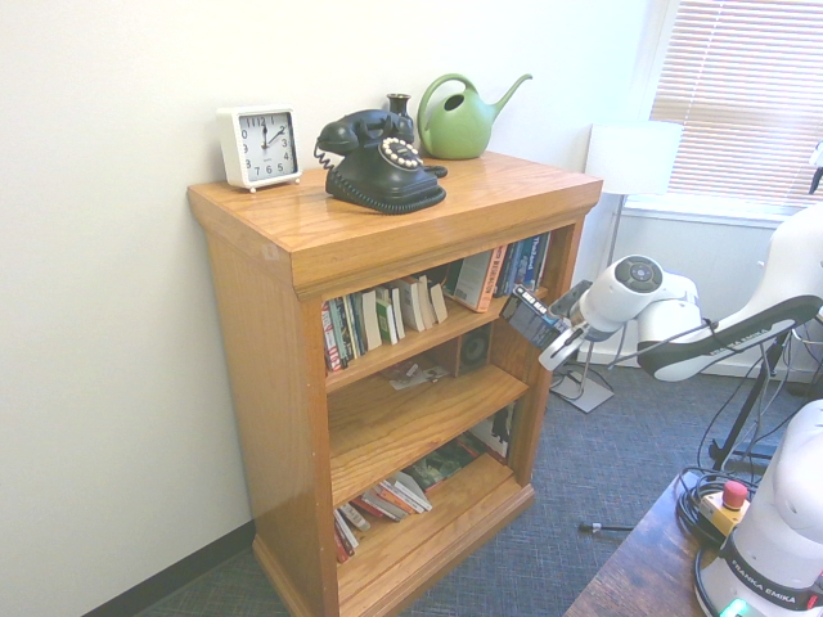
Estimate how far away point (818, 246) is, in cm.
60.6
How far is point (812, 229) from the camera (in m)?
0.614
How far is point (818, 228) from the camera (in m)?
0.607
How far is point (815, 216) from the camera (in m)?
0.616
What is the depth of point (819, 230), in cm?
60.5
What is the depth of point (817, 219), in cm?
61.3
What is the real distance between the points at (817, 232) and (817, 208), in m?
0.037
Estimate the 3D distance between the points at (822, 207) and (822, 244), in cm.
5.1
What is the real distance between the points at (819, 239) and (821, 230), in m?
0.011
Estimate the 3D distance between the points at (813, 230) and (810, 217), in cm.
2.0
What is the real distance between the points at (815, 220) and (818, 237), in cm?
2.3
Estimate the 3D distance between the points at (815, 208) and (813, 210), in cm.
0.3
